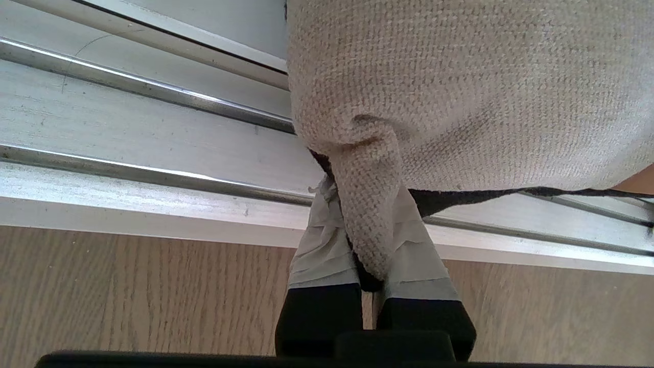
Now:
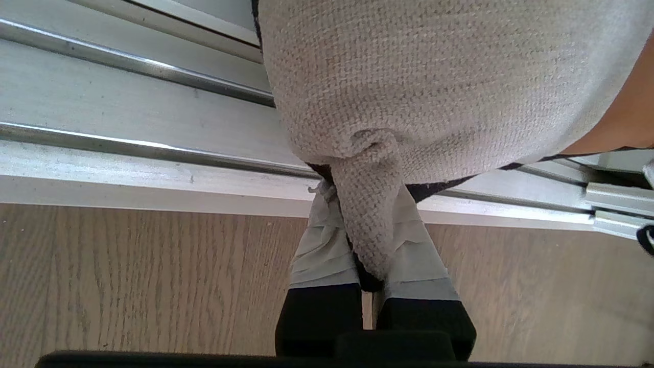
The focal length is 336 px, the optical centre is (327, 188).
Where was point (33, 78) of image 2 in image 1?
[115, 117]
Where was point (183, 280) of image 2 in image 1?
[227, 307]
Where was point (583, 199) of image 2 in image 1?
[649, 240]
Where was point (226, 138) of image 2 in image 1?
[281, 173]
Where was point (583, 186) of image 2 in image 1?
[649, 226]
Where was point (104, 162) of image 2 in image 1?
[168, 195]
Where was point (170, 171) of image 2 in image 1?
[227, 205]
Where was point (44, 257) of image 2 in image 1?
[104, 278]
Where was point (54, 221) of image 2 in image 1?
[116, 244]
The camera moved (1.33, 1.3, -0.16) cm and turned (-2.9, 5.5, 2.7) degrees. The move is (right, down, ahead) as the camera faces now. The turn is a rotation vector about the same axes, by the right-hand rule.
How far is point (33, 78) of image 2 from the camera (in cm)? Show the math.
Match in image 1: (115, 117)
Lens distortion: small
Without the rotation = (115, 117) rotated by (2.9, -5.5, -2.7) degrees = (60, 105)
Parallax in x = 60 - 33 = 27 px
Pixels from centre = 60 - 327 = -267 px
Depth = (focal length * move right - pixels from centre * move ahead) / parallax = (336 * 1.33 - (-267) * (-0.16)) / 27 = (446.88 - 42.72) / 27 = 404.16 / 27 = 15.0 cm
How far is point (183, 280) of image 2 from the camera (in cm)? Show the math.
Match in image 1: (227, 307)
Lens distortion: small
Without the rotation = (227, 307) rotated by (2.9, -5.5, -2.7) degrees = (198, 297)
Parallax in y = 297 - 280 = 17 px
Pixels from centre = 297 - 188 = 109 px
Depth = (focal length * move down - pixels from centre * move ahead) / parallax = (336 * 1.3 - 109 * (-0.16)) / 17 = (436.8 - (-17.44)) / 17 = 454.24 / 17 = 26.7 cm
